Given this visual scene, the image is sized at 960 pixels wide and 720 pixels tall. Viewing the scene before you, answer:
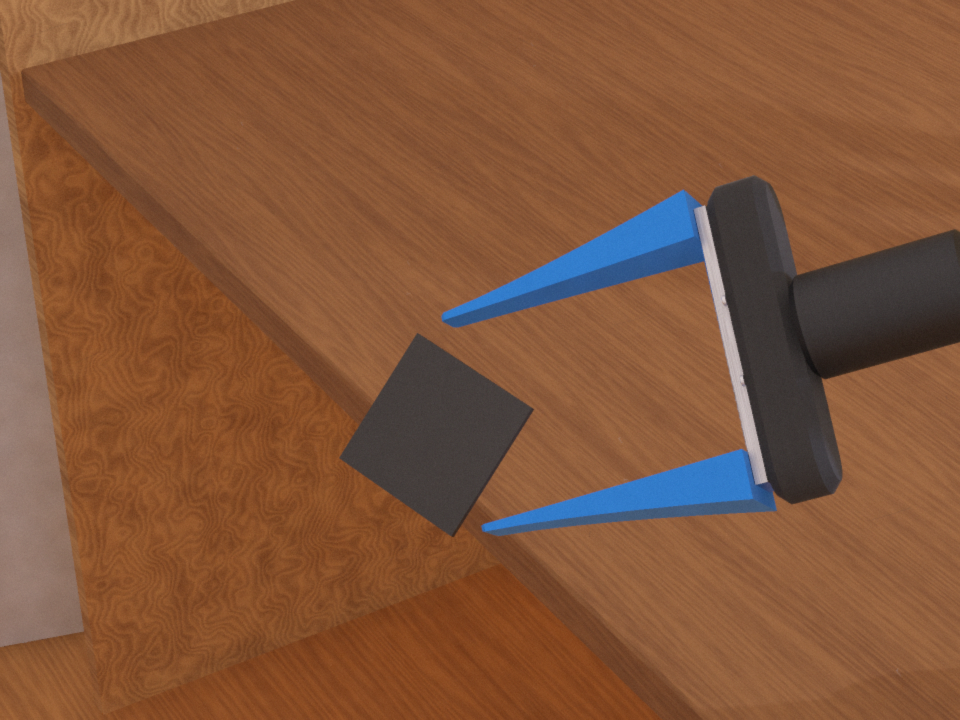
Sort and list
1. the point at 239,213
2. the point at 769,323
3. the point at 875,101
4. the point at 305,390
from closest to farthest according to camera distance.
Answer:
the point at 769,323
the point at 239,213
the point at 875,101
the point at 305,390

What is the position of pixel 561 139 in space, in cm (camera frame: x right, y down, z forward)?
(5.9, -16.0, 171.9)

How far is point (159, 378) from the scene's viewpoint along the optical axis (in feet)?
6.733

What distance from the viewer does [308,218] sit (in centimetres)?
162.7

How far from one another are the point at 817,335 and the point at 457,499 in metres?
0.170

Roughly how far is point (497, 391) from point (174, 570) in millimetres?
1211

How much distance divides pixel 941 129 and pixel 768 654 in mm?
625

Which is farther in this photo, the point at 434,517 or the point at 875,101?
the point at 875,101

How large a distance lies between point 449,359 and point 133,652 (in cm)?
123.9

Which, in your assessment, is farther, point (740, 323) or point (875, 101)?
point (875, 101)

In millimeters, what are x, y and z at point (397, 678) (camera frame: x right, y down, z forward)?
(-78, 299, 2221)

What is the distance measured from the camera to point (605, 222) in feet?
5.279

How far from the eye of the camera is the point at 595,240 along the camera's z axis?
97.6 cm

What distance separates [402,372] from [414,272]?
21.68 inches

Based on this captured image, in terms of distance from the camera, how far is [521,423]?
98.6cm

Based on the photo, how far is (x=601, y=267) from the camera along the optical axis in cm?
97.2

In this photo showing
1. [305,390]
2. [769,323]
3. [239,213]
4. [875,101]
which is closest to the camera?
[769,323]

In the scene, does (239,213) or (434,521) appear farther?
(239,213)

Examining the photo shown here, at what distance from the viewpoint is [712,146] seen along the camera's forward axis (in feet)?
5.583

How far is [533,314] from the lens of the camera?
1507 mm

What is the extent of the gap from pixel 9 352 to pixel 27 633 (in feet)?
1.029

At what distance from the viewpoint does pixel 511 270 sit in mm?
1556

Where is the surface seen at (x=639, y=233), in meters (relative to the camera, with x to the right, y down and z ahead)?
(0.065, -0.052, 0.967)
